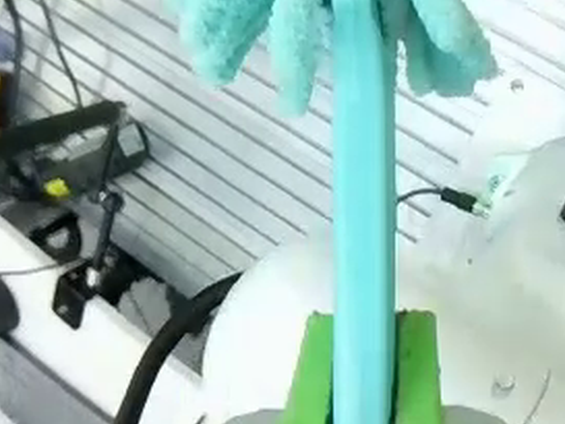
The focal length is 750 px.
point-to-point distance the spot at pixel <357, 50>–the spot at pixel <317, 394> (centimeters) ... 5.7
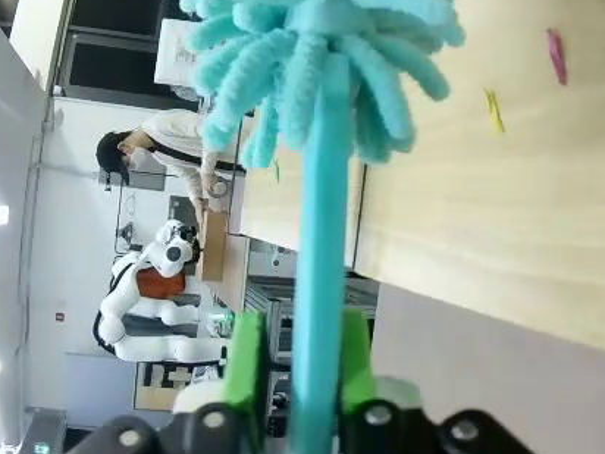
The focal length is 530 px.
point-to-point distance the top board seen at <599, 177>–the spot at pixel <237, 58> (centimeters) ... 14.6
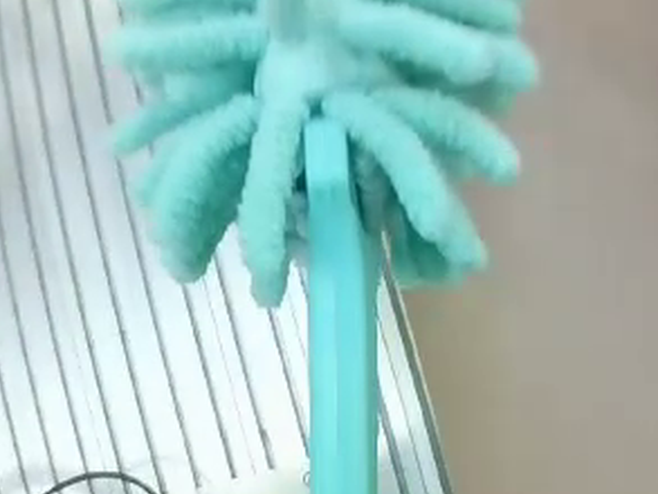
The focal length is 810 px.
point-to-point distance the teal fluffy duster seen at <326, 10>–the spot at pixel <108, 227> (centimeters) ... 54.3
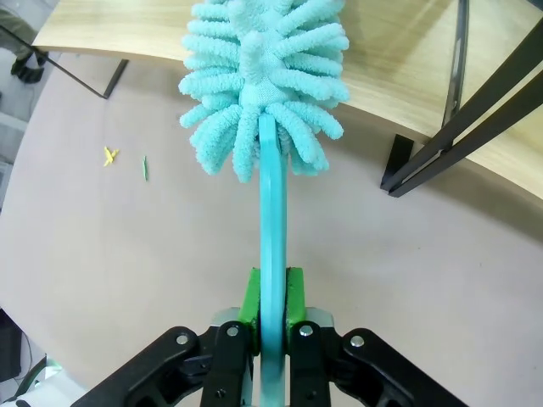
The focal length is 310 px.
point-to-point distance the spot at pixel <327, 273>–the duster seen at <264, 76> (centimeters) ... 25.1
